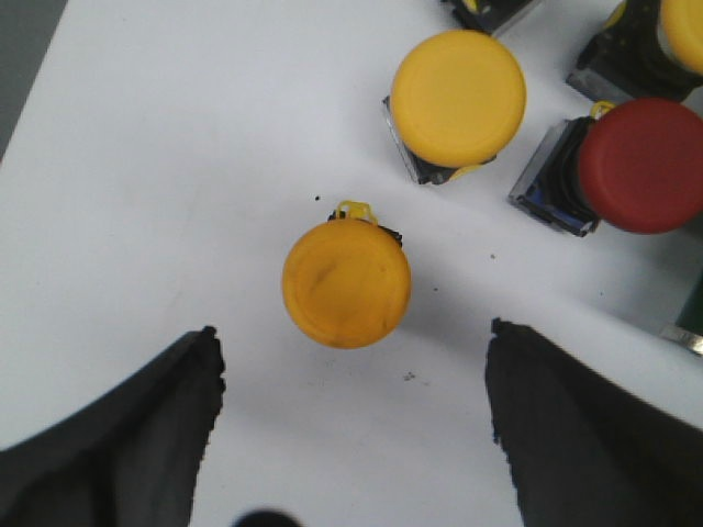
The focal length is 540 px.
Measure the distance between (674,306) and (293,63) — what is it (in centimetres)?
19.0

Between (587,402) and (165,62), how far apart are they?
21.3 cm

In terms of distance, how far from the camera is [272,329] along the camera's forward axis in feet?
0.77

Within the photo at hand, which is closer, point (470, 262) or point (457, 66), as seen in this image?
point (457, 66)

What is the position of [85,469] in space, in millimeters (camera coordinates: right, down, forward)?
(-32, 28, 66)

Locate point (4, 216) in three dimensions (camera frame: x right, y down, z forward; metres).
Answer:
(-0.151, -0.010, 0.236)

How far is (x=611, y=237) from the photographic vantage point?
0.23 m

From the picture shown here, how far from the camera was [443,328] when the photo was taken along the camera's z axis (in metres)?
0.23

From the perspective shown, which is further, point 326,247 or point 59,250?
point 59,250

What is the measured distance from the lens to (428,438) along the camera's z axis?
0.23 m

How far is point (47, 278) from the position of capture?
23.6 cm

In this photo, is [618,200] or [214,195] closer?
[618,200]

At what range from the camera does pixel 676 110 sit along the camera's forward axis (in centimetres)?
15.1

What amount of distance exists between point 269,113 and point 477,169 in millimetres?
92

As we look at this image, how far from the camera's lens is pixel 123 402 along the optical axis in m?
0.09

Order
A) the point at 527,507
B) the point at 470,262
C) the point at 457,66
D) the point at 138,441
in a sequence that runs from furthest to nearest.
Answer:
the point at 470,262 > the point at 457,66 > the point at 527,507 > the point at 138,441

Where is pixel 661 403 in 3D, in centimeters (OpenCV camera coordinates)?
(13.1, 6.9, 23.0)

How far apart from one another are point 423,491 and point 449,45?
18.3 cm

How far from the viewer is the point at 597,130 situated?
15.4 cm

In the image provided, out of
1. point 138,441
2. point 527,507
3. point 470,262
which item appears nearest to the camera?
point 138,441

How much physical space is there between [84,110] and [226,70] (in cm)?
6.4

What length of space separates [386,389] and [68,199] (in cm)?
16.0

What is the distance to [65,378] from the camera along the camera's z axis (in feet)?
0.78
